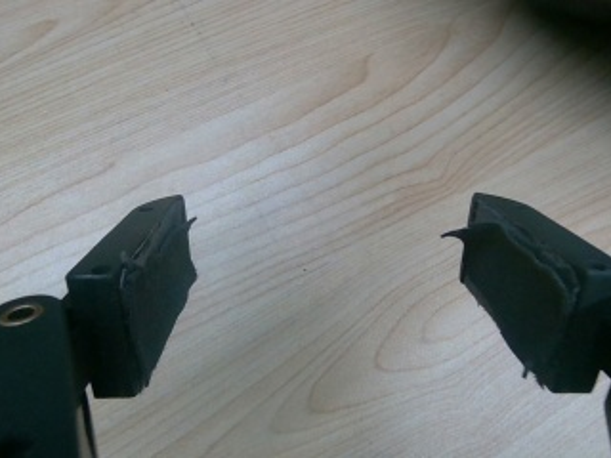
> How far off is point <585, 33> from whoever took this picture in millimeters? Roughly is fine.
225
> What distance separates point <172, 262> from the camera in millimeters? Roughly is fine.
94
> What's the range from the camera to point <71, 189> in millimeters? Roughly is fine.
179
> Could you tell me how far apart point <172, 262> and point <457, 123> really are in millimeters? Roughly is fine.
160
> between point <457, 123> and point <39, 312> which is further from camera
point <457, 123>
